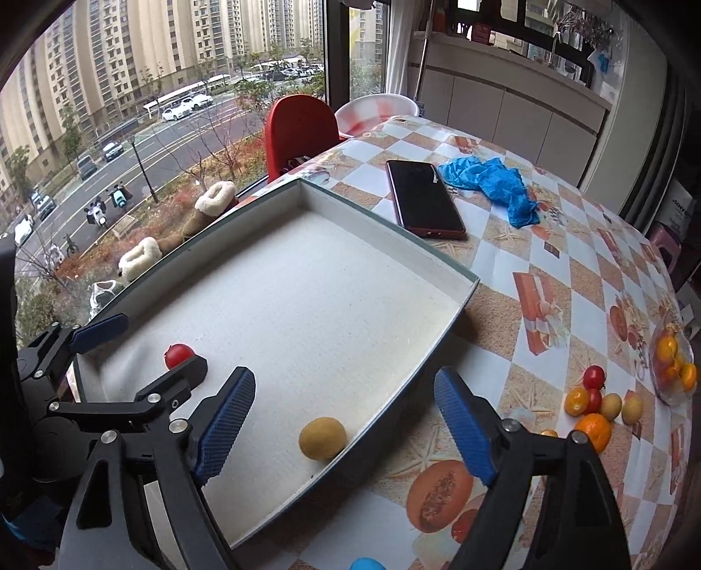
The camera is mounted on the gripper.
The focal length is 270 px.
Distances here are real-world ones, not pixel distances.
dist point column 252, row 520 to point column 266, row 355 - 11.8 cm.
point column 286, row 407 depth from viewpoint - 16.4 cm.
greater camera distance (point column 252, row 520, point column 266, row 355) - Point column 266, row 355.
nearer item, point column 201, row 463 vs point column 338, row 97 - Point column 201, row 463.
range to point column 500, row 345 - 19.2 cm.
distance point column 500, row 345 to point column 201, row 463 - 21.5 cm.
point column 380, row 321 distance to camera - 20.4 cm.
